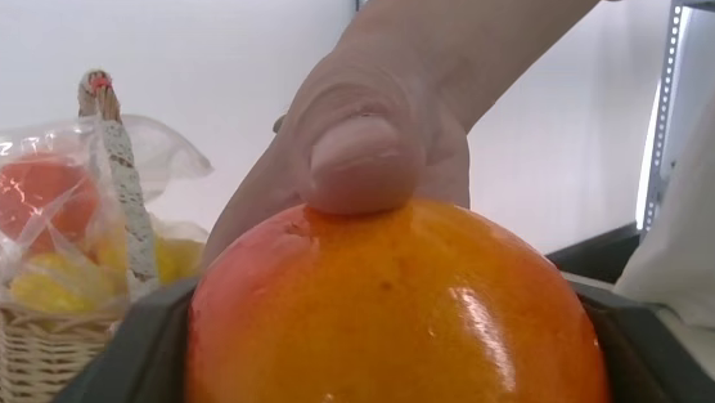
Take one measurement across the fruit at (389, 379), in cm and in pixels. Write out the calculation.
True size ≈ 6.0 cm
Edge pixels: (185, 379), (606, 379)
Apparent size = 606 − 185 = 421 px
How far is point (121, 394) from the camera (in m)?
0.063
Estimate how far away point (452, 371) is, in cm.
6.4
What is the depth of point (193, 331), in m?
0.076
